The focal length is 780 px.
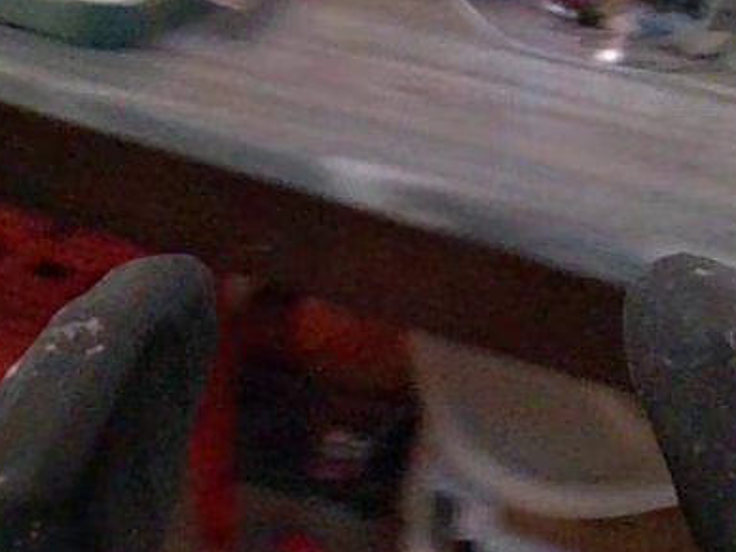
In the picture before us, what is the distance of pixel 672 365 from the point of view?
0.087m

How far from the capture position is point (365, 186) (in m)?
0.300

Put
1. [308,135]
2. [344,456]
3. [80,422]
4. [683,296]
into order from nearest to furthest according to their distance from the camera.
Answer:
[80,422]
[683,296]
[308,135]
[344,456]

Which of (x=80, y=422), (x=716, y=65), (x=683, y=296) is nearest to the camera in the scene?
(x=80, y=422)

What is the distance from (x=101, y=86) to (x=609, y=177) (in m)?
0.219

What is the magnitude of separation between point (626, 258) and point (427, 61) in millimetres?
184

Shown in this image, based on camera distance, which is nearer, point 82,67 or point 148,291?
point 148,291

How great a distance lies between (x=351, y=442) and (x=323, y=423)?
41mm

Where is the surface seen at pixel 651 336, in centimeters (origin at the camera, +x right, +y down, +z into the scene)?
(3.4, 0.7, 9.3)

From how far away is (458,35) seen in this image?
0.493 m

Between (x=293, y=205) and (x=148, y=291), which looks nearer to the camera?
(x=148, y=291)

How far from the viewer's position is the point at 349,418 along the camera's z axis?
3.007ft

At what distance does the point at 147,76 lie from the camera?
12.48 inches

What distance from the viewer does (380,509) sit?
96.1 centimetres

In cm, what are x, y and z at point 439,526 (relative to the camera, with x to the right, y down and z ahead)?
(6.9, 24.3, 75.4)

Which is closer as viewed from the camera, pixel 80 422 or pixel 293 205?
pixel 80 422

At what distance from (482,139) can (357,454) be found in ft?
2.145

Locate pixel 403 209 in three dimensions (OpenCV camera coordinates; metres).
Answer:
(0.014, -0.026, 0.305)

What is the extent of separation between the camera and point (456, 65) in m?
0.434

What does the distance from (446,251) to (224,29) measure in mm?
171

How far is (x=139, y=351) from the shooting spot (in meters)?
0.072

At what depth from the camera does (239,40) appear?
1.244ft
